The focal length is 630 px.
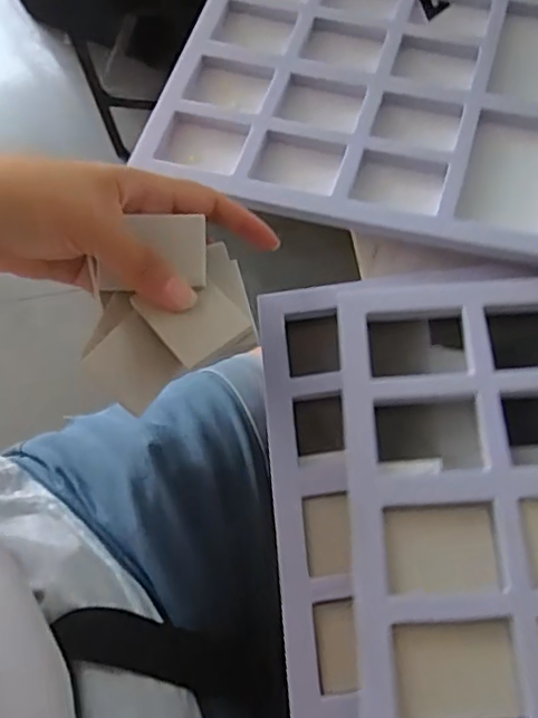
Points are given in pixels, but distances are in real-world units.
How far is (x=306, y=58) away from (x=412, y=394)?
0.25 metres

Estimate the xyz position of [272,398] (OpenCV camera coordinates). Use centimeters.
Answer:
(0.3, 2.1, 35.6)

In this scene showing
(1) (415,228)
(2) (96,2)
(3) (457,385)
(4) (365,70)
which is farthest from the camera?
(2) (96,2)

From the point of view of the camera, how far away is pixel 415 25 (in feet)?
1.37

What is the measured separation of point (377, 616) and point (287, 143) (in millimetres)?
280

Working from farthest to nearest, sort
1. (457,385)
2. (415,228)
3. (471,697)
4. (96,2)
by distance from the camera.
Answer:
(96,2) > (415,228) > (457,385) > (471,697)

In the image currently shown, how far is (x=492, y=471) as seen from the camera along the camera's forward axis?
0.30 m

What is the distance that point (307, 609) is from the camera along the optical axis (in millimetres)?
319

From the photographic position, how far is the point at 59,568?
332 mm

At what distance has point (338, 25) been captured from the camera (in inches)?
16.79

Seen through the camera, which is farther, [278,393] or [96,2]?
[96,2]

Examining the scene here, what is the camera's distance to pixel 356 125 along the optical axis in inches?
15.26

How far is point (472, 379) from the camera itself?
0.32m

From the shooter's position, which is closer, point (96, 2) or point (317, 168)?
point (317, 168)

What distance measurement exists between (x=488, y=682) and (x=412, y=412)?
12.5 cm

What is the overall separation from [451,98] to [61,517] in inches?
13.65

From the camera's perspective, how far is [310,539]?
32.7 centimetres

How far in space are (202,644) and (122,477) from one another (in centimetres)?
10.9

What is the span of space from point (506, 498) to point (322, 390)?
0.366 ft

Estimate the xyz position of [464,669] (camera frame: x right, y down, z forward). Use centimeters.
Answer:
(8.5, 13.3, 27.8)

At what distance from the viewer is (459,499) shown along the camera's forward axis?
11.81 inches

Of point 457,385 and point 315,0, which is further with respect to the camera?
point 315,0

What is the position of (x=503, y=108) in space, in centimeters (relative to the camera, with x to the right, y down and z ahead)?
(15.2, -16.2, 37.9)
